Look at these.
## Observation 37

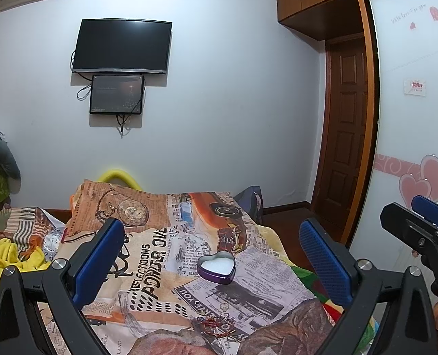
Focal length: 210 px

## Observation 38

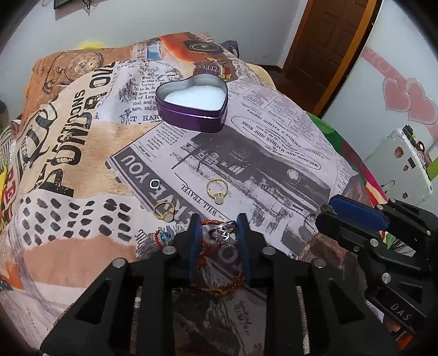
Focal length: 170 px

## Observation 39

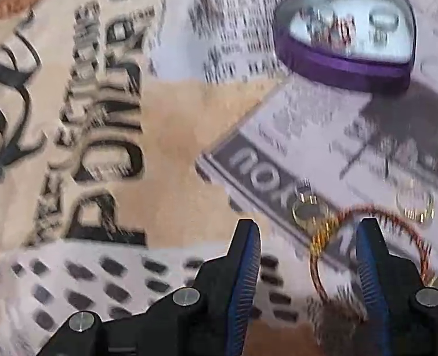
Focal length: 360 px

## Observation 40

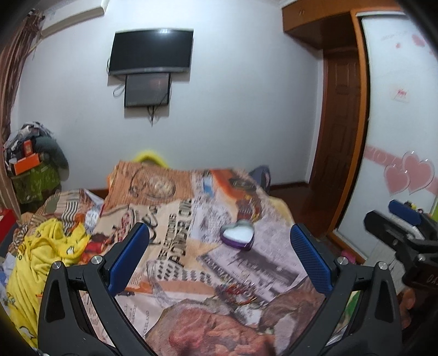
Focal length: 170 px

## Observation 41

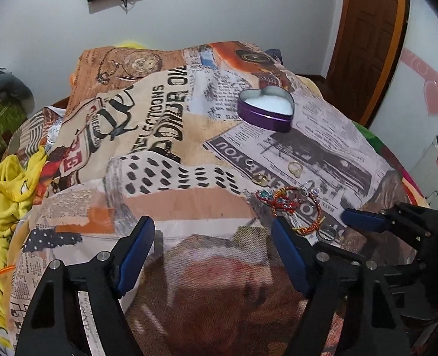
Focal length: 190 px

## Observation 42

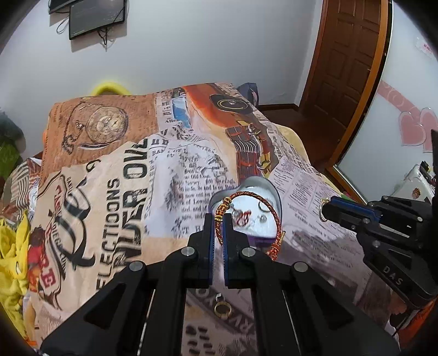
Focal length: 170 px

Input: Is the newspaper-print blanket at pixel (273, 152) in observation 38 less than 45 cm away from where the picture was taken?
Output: yes
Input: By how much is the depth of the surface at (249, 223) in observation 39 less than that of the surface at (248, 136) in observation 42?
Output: 27.8 cm
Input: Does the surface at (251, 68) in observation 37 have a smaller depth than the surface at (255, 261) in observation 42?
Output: no
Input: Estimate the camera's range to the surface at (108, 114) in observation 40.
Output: 117.7 cm
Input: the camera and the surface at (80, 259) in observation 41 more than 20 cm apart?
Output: no
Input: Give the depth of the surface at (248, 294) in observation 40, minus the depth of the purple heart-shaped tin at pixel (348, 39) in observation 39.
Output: 7.2 cm
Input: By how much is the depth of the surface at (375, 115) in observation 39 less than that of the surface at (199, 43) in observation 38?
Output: 28.8 cm
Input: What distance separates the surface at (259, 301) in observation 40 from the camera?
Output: 25.6 cm
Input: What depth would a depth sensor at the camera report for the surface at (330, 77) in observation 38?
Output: 121.9 cm
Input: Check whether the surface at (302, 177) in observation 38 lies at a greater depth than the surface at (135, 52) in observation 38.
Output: no
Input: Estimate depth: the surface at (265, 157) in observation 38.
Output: 18.4 cm
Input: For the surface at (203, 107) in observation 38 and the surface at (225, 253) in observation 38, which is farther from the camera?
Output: the surface at (203, 107) in observation 38
